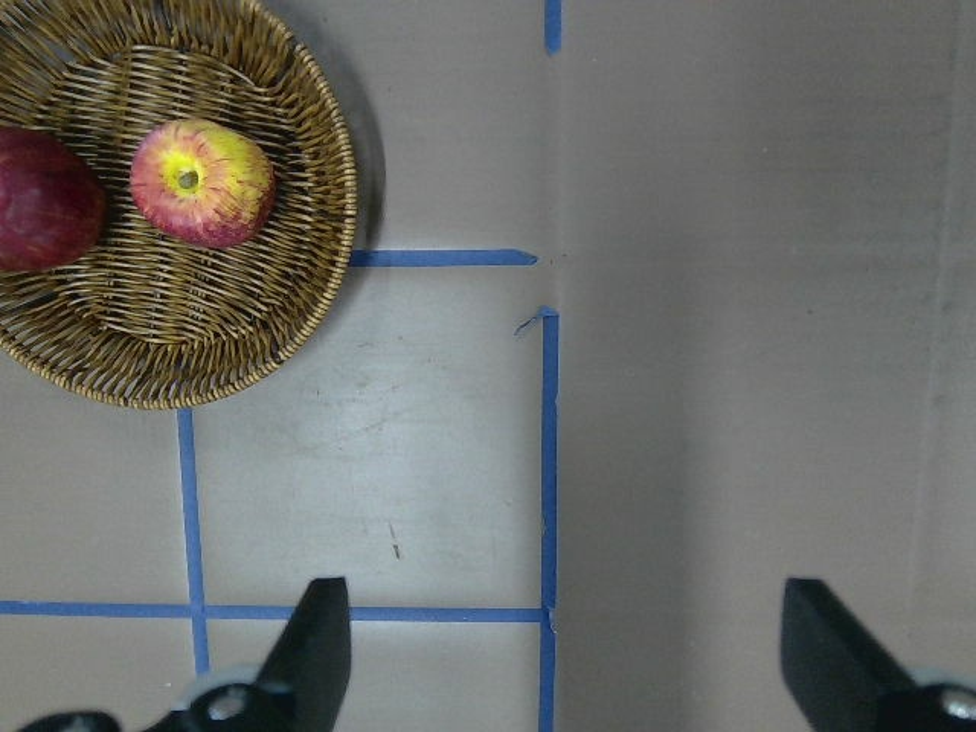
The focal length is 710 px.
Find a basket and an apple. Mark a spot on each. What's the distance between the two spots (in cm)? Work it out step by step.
Basket: pixel (157, 321), depth ≈ 44.3 cm
Apple: pixel (202, 179), depth ≈ 36.9 cm
Offset in the image plane ≈ 9.1 cm
Depth offset = 44.3 − 36.9 = 7.4 cm
Straight-line distance = √(offset in the image plane² + depth offset²) = √(9.1² + 7.4²) = 11.7 cm
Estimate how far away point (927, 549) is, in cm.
45.7
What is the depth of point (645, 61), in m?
0.422
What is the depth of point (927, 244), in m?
0.432
